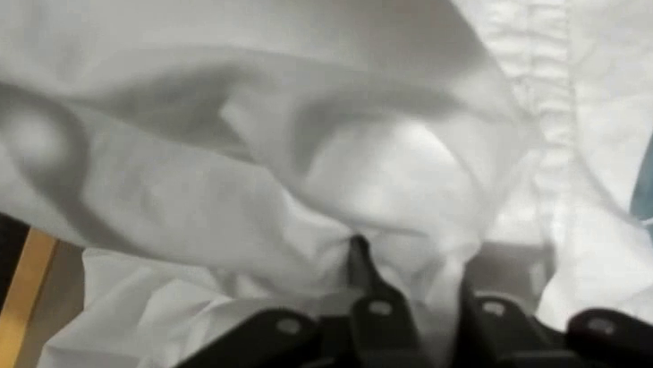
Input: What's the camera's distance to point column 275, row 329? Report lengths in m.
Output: Close to 0.118 m.
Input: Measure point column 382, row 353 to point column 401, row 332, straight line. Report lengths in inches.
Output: Approximately 0.6 in.
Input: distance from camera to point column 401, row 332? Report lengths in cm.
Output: The camera is 12.0 cm from point column 401, row 332.
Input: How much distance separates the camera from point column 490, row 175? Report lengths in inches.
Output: Estimated at 5.9 in.
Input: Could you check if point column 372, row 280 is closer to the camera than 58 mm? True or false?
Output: false
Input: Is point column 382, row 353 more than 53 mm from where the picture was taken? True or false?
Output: true
